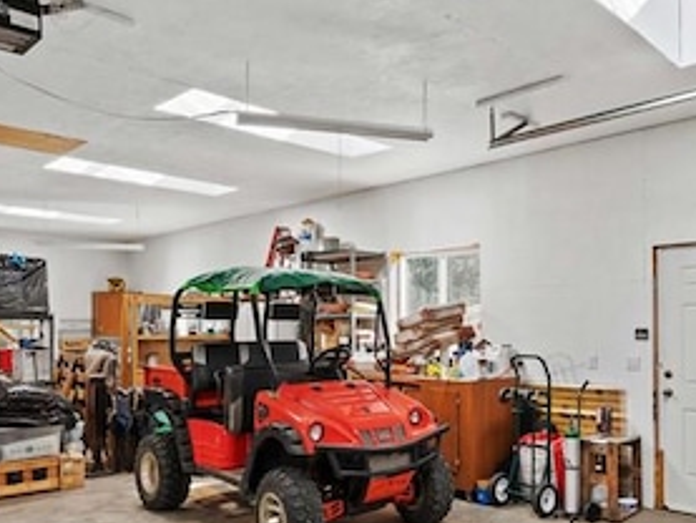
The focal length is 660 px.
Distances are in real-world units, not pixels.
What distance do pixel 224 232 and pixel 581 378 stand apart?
249 inches

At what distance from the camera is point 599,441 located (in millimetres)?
4829

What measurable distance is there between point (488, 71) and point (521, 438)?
9.80ft

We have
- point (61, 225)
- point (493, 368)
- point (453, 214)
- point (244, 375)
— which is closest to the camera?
point (244, 375)

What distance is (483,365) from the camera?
5.68 meters

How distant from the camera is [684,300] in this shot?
491cm

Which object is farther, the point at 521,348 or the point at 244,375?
the point at 521,348

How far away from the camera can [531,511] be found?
4961mm

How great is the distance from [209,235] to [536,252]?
6.07 m

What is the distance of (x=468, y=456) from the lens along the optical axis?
538 cm

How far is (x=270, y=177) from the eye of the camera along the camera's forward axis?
24.5 ft

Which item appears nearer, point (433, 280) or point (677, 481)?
point (677, 481)

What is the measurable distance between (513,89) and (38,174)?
5407mm

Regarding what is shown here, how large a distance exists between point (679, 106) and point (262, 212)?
610cm

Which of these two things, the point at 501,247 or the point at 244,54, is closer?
the point at 244,54

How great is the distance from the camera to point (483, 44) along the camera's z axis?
391 centimetres

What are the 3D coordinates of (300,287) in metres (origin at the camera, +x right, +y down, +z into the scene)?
(-0.29, 0.19, 4.39)

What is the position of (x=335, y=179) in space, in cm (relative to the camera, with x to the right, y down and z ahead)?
(-9, -87, 745)

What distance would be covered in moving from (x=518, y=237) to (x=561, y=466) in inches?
87.9

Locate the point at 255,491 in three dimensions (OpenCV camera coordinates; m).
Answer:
(-0.59, 1.53, 4.32)

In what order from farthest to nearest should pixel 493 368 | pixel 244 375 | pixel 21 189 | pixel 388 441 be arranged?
pixel 21 189, pixel 493 368, pixel 244 375, pixel 388 441

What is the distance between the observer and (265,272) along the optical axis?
179 inches

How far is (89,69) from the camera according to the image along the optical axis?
461 centimetres
